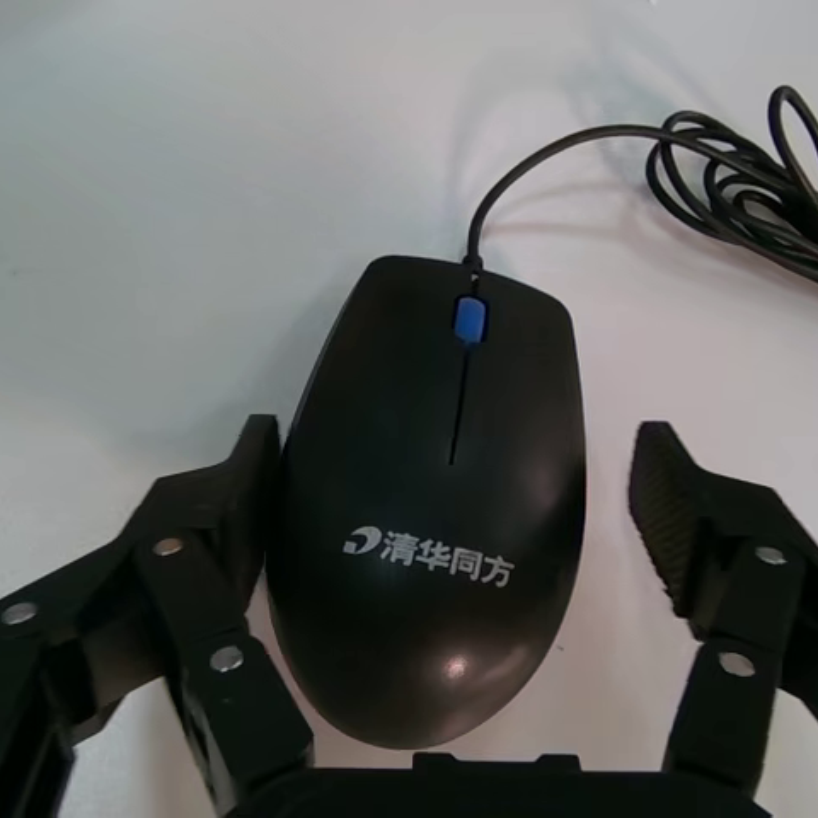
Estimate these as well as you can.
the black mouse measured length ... 4 in
